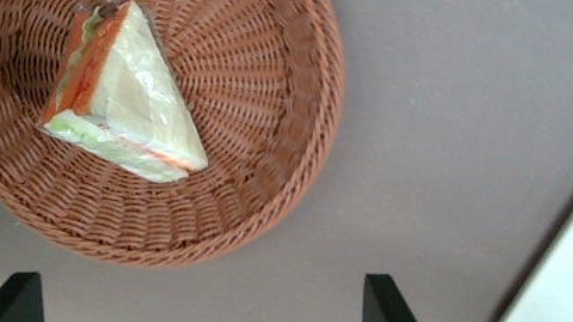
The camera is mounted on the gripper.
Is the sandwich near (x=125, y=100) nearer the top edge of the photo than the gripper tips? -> Yes
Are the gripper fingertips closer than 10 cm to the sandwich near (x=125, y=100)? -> No
